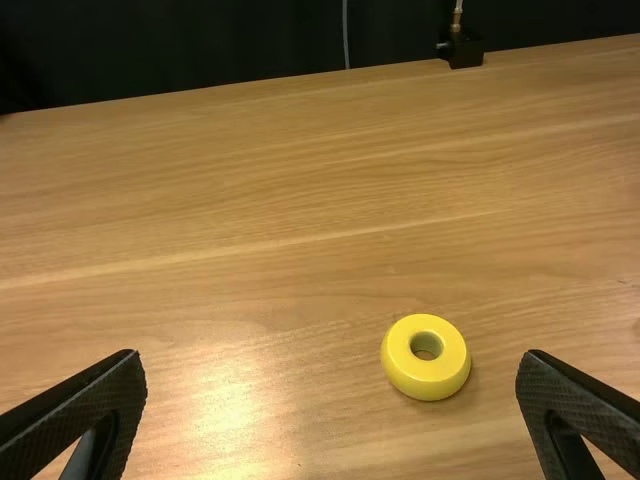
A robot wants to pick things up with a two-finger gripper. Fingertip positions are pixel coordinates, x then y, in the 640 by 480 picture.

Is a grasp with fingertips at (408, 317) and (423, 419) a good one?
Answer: Yes

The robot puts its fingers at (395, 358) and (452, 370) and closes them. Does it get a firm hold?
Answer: No

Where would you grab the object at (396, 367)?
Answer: [[364, 349], [487, 381]]

